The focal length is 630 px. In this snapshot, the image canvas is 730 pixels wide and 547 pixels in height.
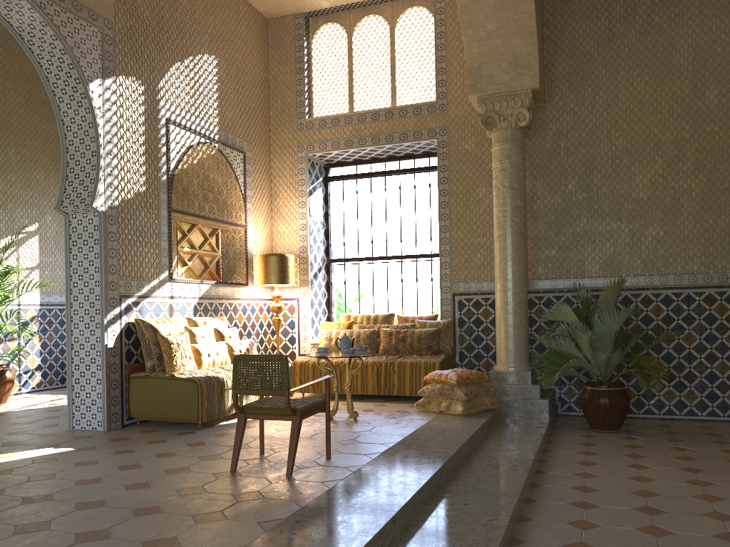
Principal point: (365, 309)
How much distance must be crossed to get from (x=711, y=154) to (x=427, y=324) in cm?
566

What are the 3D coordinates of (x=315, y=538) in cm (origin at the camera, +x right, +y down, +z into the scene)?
(-36, 165, 452)

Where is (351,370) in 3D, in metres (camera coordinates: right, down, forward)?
(-0.21, 0.93, 9.44)

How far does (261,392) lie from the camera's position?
6.40 m

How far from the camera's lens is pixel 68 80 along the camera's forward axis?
870 centimetres

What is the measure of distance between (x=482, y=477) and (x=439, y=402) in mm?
3184

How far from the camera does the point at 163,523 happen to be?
16.1ft

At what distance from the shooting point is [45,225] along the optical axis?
559 inches

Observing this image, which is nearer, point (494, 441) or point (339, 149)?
point (494, 441)

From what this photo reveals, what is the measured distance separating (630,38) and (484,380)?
6.65 metres

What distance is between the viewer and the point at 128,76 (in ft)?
31.1

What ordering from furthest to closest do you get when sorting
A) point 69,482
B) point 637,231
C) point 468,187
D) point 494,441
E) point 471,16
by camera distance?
point 468,187 > point 637,231 > point 471,16 > point 494,441 > point 69,482

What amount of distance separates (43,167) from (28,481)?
1007 centimetres

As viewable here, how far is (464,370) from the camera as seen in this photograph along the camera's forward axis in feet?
33.0

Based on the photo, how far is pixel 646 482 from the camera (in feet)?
23.3

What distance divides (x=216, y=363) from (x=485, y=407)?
4.33 metres

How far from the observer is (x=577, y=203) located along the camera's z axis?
11462mm

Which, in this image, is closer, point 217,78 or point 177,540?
point 177,540

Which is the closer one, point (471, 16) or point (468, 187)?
point (471, 16)

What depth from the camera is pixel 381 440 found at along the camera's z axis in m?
7.90

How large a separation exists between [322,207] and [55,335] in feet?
22.2

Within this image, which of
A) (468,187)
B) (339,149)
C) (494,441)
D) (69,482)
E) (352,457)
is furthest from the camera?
(339,149)

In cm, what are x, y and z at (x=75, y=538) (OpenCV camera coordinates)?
(-212, 168, 462)
